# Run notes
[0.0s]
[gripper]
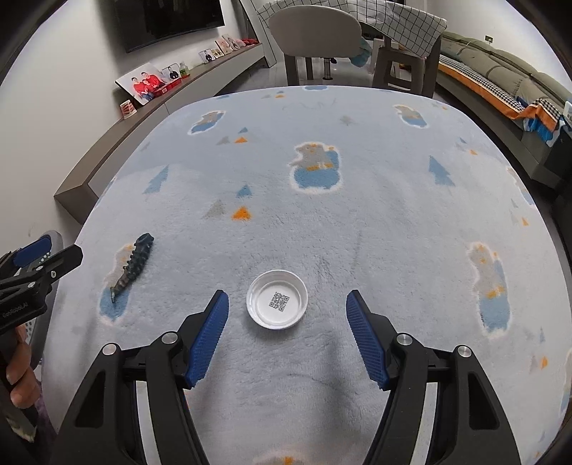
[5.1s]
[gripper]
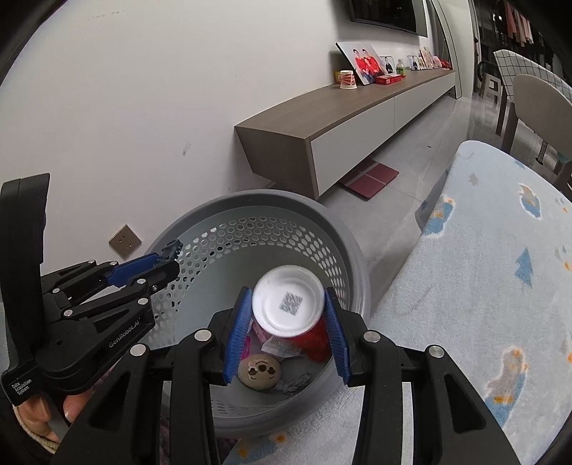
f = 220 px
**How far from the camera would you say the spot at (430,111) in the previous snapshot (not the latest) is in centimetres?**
It's about 29.7 cm away.

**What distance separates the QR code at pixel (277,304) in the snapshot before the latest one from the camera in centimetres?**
About 14.7 cm.

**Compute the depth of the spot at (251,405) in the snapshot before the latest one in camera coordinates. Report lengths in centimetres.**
11.2 cm from the camera.

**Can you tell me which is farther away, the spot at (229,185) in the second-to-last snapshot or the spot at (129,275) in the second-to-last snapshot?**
The spot at (229,185) in the second-to-last snapshot.

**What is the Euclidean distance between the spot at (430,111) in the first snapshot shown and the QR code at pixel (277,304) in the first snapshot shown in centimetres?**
I'd say 43.6 cm.

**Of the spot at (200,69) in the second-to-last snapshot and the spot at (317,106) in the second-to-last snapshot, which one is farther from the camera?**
The farther one is the spot at (200,69) in the second-to-last snapshot.

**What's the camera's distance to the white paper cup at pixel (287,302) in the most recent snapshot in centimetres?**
12.0 cm.

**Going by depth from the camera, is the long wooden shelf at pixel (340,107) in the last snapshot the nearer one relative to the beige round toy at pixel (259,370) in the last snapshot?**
no

